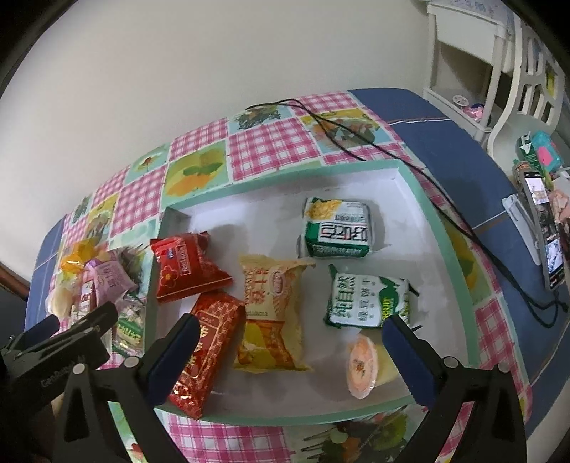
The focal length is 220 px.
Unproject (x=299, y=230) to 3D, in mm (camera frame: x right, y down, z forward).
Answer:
(10, -20, 223)

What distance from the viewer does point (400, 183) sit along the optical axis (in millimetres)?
224

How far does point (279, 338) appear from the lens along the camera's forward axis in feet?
0.463

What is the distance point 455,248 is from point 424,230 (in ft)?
0.143

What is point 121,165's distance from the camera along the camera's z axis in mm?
374

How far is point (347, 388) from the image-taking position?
0.148 metres

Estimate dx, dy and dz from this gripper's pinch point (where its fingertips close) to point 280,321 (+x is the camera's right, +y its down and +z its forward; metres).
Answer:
(-0.007, 0.012, 0.017)

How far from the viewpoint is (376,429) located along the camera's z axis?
0.124 m

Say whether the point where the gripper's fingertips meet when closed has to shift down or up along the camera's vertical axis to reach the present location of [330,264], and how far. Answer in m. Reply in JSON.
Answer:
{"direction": "up", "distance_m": 0.025}

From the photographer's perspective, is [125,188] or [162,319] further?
[125,188]

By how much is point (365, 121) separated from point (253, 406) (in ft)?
1.327

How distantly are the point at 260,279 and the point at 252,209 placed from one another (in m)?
0.112

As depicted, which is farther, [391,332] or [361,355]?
[361,355]

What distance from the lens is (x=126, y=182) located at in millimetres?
343

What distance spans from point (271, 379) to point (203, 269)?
0.114 meters

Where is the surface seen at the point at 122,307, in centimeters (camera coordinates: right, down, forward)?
(-19.6, 6.7, 19.8)

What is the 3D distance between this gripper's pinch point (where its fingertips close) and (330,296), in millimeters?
52

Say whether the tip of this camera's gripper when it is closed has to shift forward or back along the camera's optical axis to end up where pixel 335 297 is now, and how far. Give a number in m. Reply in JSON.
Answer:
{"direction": "forward", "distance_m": 0.033}

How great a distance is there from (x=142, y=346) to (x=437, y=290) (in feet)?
0.925

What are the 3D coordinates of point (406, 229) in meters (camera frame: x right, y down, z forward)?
(0.120, -0.022, 0.202)

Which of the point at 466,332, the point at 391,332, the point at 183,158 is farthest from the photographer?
the point at 183,158

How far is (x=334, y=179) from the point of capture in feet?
0.770

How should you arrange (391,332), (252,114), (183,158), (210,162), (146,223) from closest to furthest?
1. (391,332)
2. (146,223)
3. (210,162)
4. (183,158)
5. (252,114)

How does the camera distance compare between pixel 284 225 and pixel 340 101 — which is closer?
pixel 284 225

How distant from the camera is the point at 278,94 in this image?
36.9 cm

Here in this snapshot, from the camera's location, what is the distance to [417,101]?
0.337 meters
